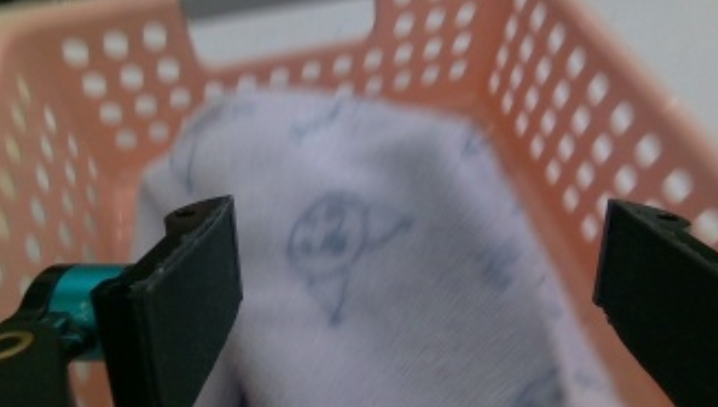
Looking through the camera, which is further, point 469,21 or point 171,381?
point 469,21

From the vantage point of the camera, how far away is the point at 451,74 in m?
0.242

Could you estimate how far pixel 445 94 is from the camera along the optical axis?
25.0 centimetres

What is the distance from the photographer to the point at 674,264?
7.7 centimetres

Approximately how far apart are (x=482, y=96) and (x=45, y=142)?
0.198 metres

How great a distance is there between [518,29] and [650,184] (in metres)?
0.091

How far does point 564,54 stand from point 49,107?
20.2cm

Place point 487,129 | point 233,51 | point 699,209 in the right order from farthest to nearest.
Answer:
point 233,51 > point 487,129 > point 699,209

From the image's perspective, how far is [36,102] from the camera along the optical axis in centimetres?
18.0

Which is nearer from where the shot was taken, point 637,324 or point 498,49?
point 637,324

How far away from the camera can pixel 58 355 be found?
58mm

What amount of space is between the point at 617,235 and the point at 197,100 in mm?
185

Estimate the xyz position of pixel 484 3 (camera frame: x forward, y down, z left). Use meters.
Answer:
(0.216, -0.091, -0.058)

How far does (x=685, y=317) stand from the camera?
0.074 m

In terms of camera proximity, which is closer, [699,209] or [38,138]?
[699,209]

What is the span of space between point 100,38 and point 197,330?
0.514 ft

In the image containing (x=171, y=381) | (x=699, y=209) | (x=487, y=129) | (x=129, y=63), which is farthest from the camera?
(x=487, y=129)

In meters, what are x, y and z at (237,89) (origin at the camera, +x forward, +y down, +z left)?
(0.219, -0.052, 0.055)

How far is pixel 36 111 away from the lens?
0.179 metres

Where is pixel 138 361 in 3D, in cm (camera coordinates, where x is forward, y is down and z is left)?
(6.5, 2.1, 3.0)

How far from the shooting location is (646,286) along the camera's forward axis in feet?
0.276

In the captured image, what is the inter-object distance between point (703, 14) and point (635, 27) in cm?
5.2

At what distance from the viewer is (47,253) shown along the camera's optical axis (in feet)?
0.554
